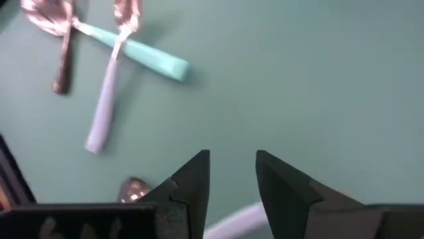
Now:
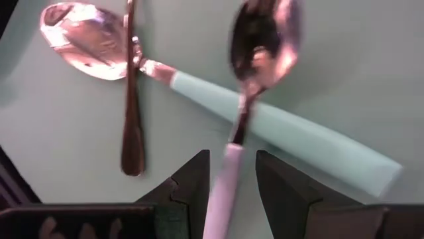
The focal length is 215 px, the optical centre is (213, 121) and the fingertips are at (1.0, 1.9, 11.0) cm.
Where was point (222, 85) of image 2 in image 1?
[113, 33]
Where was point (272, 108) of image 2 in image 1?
[134, 42]
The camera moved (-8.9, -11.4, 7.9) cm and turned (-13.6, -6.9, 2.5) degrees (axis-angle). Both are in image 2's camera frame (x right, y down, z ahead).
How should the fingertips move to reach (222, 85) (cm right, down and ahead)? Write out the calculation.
Match in image 1: (113, 33)
Lens distortion: small
With the camera's turn undone = (113, 33) rotated by (13.6, 6.9, -2.5) degrees = (127, -23)
Parallax in y = -23 - 85 = -108 px
Pixels from centre = -23 - 121 = -144 px
Depth = (focal length * move down - pixels from centre * move ahead) / parallax = (215 * (-11.4) - (-144) * 7.9) / (-108) = (-2451 - (-1137.6)) / (-108) = -1313.4 / (-108) = 12.2 cm
Right of the camera = (x - centre x) * depth / focal length = (222 - 213) * 12.2 / 215 = 0.5 cm
Down from the camera = (y - centre y) * depth / focal length = (85 - 121) * 12.2 / 215 = -2.0 cm
Offset = (right, down, depth) - fingertips = (0.5, -2.0, 12.2) - (1.0, 1.9, 11.0) = (-0.5, -3.9, 1.2) cm
If I closed now, would that point be between the fingertips? no
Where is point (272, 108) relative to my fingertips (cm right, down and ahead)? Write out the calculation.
Match in image 1: (134, 42)
Lens distortion: small
With the camera's turn undone = (134, 42) rotated by (13.6, 6.9, -2.5) degrees = (150, -15)
Parallax in y = -15 - 108 = -123 px
Pixels from centre = -15 - 121 = -136 px
Depth = (focal length * move down - pixels from centre * move ahead) / parallax = (215 * (-11.4) - (-136) * 7.9) / (-123) = (-2451 - (-1074.4)) / (-123) = -1376.6 / (-123) = 11.2 cm
Right of the camera = (x - centre x) * depth / focal length = (272 - 213) * 11.2 / 215 = 3.1 cm
Down from the camera = (y - centre y) * depth / focal length = (108 - 121) * 11.2 / 215 = -0.7 cm
Offset = (right, down, depth) - fingertips = (3.1, -0.7, 11.2) - (1.0, 1.9, 11.0) = (2.1, -2.6, 0.2) cm
If I closed now, would that point be between the fingertips? no
